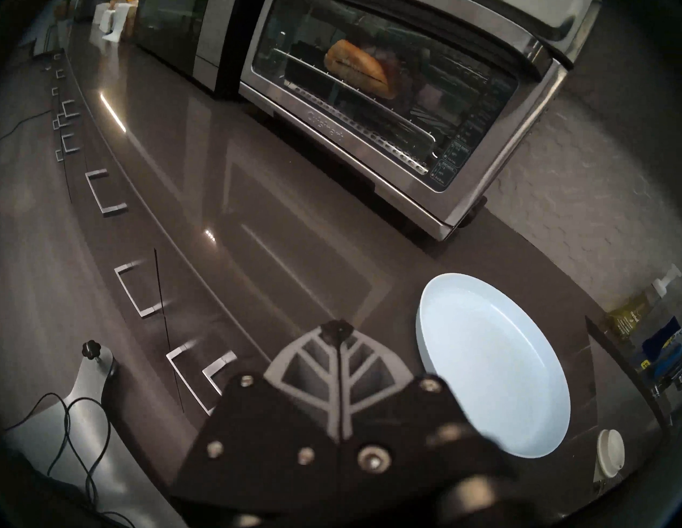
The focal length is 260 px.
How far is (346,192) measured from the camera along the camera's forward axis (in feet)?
1.158

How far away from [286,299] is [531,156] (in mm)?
577

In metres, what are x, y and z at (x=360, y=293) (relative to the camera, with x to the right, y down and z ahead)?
(0.017, 0.026, 0.231)

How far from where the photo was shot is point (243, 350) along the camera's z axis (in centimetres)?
17.6

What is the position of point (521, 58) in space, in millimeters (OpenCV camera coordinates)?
(140, -158, 163)

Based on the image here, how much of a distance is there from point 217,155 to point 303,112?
0.125m

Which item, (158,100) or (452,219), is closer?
(452,219)

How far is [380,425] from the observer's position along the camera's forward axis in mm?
59

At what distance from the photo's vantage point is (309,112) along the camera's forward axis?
32.1cm

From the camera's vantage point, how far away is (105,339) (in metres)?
0.798

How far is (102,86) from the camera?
1.045 ft

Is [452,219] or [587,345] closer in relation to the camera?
[452,219]

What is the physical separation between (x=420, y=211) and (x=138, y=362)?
103.2 centimetres

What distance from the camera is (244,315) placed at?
0.173 m

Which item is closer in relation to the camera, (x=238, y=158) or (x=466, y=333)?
(x=466, y=333)

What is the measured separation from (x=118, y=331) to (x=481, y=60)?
3.993 ft

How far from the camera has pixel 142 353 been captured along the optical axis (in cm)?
83.3

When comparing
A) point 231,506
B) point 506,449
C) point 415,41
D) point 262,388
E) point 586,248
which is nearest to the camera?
point 231,506

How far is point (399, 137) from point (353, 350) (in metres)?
0.256

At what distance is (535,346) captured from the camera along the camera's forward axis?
0.880ft

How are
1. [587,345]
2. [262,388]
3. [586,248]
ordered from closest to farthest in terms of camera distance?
[262,388] → [587,345] → [586,248]

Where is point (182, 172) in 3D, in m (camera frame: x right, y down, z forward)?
(-0.163, -0.094, 0.250)

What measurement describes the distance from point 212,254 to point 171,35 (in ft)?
1.842
